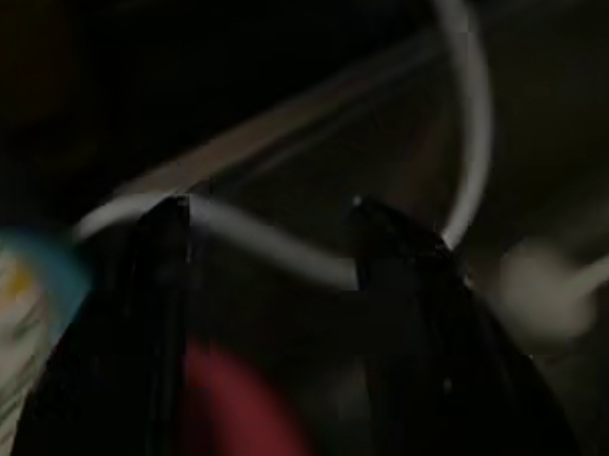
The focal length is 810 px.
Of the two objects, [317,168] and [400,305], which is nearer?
[400,305]

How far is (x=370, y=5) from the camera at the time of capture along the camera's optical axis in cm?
55.6

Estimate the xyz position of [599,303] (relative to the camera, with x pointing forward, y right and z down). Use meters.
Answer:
(0.609, 0.208, 0.052)

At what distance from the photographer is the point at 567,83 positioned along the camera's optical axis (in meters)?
0.603

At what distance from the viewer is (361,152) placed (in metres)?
0.524

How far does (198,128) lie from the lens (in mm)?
488

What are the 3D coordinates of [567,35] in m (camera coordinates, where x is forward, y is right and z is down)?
(0.586, 0.187, -0.139)

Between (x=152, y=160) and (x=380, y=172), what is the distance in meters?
0.156

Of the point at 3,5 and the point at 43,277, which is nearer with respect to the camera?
the point at 43,277

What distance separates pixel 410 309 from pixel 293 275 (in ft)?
1.320

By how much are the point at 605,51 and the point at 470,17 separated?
0.414 ft

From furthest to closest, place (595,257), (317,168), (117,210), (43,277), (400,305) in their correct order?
1. (595,257)
2. (317,168)
3. (117,210)
4. (43,277)
5. (400,305)

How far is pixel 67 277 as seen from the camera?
23.0 centimetres

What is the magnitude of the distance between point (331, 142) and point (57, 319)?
31.5 centimetres

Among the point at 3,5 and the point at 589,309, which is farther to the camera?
the point at 589,309

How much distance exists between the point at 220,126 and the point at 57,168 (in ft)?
0.334

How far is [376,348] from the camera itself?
3.64 inches

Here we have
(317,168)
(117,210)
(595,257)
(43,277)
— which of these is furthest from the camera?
(595,257)

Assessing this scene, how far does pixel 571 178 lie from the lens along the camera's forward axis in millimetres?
642

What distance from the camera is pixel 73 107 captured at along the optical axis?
0.460m

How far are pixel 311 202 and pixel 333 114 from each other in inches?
2.26

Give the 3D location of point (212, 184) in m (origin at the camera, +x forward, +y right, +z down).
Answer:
(0.467, -0.054, -0.026)

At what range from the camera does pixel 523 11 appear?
563 millimetres
